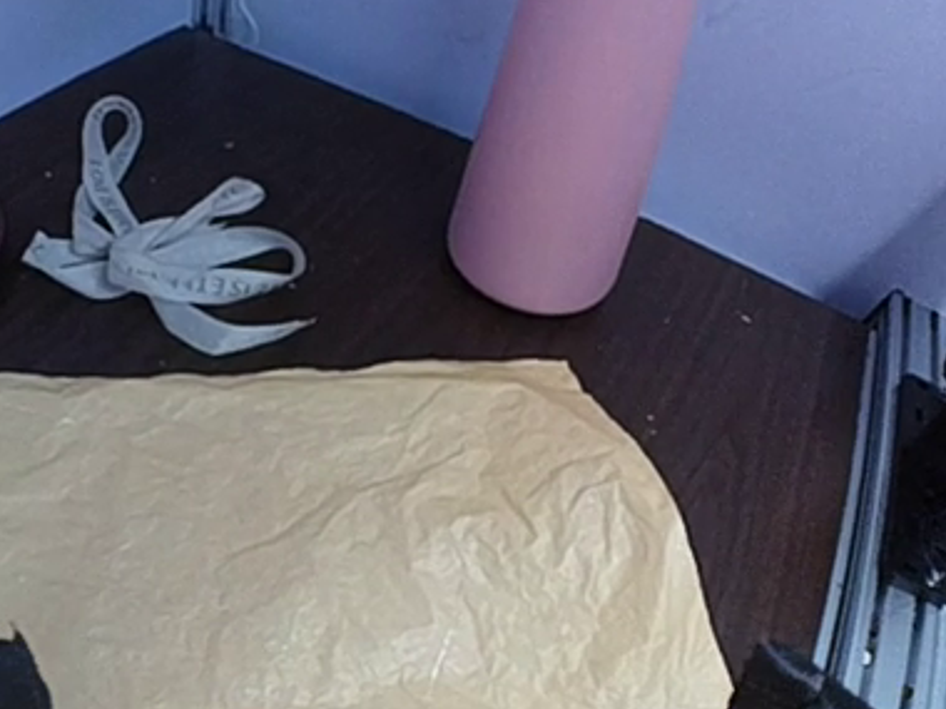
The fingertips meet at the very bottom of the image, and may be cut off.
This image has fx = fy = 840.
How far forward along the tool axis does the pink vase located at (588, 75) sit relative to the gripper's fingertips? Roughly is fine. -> 39 centimeters.
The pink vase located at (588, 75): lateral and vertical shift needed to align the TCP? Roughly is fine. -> 11 centimeters right, then 0 centimeters up.
